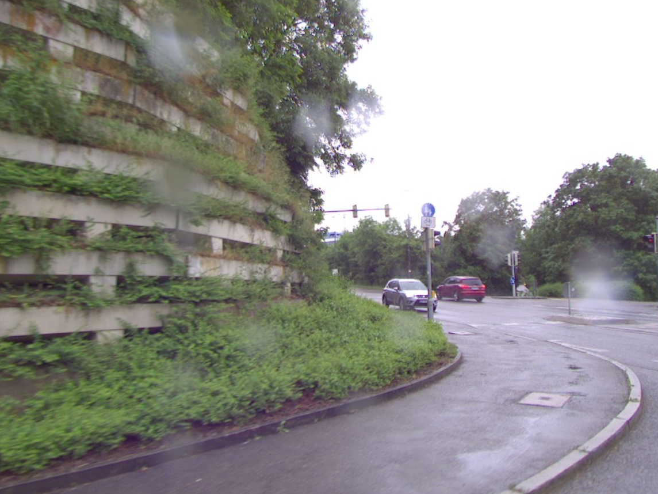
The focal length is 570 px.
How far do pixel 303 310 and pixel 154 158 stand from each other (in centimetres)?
318

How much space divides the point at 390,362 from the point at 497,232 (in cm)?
5631

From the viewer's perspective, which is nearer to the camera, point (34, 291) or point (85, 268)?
point (34, 291)

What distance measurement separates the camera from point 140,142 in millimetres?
7052

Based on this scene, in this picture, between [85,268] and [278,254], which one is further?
[278,254]

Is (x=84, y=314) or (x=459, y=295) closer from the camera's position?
(x=84, y=314)

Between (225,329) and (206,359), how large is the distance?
0.55m

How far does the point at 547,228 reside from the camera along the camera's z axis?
58070 mm

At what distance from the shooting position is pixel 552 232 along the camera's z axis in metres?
58.5

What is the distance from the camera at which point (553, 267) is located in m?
54.6

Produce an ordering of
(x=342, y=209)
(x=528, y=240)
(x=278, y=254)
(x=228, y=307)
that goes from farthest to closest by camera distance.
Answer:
(x=528, y=240), (x=342, y=209), (x=278, y=254), (x=228, y=307)

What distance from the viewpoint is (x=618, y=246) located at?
51.7 m

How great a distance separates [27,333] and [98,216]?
4.91 feet

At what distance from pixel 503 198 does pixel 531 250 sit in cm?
1162

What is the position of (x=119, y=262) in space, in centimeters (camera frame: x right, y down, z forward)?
(-238, 17, 641)

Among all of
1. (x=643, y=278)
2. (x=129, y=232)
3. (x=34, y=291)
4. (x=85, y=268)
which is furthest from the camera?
(x=643, y=278)

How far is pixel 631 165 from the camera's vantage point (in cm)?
5397

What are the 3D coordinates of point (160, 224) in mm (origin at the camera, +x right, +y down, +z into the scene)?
(-2058, -266, 6911)

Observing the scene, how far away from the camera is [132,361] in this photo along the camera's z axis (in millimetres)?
5794

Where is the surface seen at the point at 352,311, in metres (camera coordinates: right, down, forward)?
(0.41, 1.13, 10.23)

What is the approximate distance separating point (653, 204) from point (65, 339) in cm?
5919

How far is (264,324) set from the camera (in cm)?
767

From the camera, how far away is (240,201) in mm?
8731
